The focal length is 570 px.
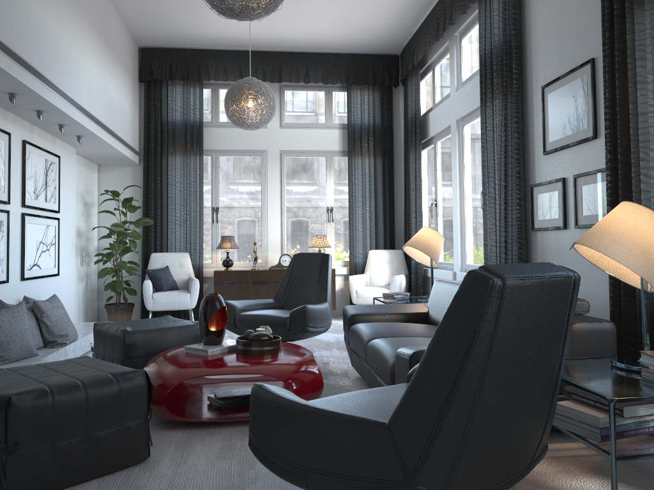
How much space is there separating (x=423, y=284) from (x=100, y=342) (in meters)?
3.66

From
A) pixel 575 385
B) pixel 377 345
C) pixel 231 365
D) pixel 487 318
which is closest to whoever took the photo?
pixel 487 318

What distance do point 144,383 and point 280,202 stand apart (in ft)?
15.9

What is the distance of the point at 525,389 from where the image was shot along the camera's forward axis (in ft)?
4.61

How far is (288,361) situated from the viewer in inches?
113

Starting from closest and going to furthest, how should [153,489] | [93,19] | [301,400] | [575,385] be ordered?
[301,400] → [575,385] → [153,489] → [93,19]

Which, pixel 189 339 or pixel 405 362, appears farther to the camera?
pixel 189 339

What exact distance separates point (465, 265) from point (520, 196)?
4.85 ft

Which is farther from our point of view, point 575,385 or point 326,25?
point 326,25

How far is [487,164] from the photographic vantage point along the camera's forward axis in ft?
14.7

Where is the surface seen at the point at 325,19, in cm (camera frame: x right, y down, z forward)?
(-2, -218, 607)

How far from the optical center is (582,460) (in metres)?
2.25

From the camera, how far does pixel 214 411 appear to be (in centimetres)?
296

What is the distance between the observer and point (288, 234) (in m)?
7.08

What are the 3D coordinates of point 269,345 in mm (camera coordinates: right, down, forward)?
(-299, 646, 2965)

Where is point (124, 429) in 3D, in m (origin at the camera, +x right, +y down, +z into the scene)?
(-0.79, 0.81, 2.22)

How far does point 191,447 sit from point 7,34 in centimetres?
252

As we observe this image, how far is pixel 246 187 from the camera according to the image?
7.04 metres

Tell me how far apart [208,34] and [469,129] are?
317 centimetres

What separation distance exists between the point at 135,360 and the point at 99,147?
288cm

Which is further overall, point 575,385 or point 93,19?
point 93,19

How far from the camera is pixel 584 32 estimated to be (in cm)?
335

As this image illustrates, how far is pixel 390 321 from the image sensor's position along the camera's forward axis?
391 centimetres
